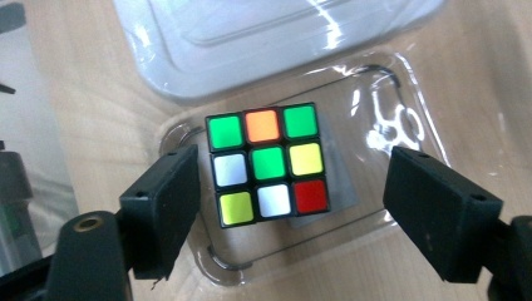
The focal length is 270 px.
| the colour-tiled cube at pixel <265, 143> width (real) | 5.4 cm |
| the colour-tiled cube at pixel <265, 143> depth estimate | 13.6 cm |
